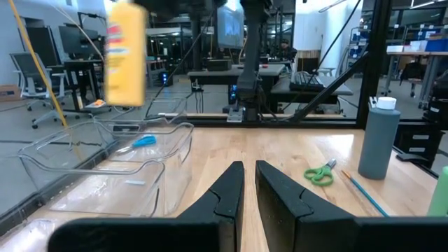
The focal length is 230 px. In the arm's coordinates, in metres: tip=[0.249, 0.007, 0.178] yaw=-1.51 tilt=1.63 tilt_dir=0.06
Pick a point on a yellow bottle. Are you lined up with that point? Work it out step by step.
Yellow bottle: pixel (128, 16)
Where the gripper would land if it went straight down: below the picture
Offset right in the picture: about -0.139 m
Offset up in the picture: about 0.229 m
Picture right, in the arm's axes = (cos(yaw), sin(yaw)) = (cos(-1.51), sin(-1.51)) = (0.061, -0.998)
Picture up, in the arm's axes = (-sin(yaw), cos(yaw)) = (0.998, 0.061)
Move = offset right * picture right + offset up * picture up = -0.139 * (0.061, -0.998) + 0.229 * (0.998, 0.061) = (0.220, 0.153) m
New position = tip + move = (0.249, 0.007) + (0.220, 0.153) = (0.469, 0.160) m
Distance to move = sqrt(0.220^2 + 0.153^2) = 0.268 m
Lined up (within 0.02 m)? 0.268 >= 0.02, so no
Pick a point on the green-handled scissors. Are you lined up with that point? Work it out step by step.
Green-handled scissors: pixel (315, 174)
Where the gripper would land if it went straight down: below the picture
Offset right in the picture: about 0.168 m
Offset up in the picture: about 0.320 m
Picture right, in the arm's axes = (cos(yaw), sin(yaw)) = (cos(-1.51), sin(-1.51)) = (0.061, -0.998)
Picture up, in the arm's axes = (-sin(yaw), cos(yaw)) = (0.998, 0.061)
Move = offset right * picture right + offset up * picture up = 0.168 * (0.061, -0.998) + 0.320 * (0.998, 0.061) = (0.330, -0.148) m
New position = tip + move = (0.249, 0.007) + (0.330, -0.148) = (0.579, -0.141) m
Distance to move = sqrt(0.330^2 + (-0.148)^2) = 0.362 m
Lined up (within 0.02 m)? 0.362 >= 0.02, so no
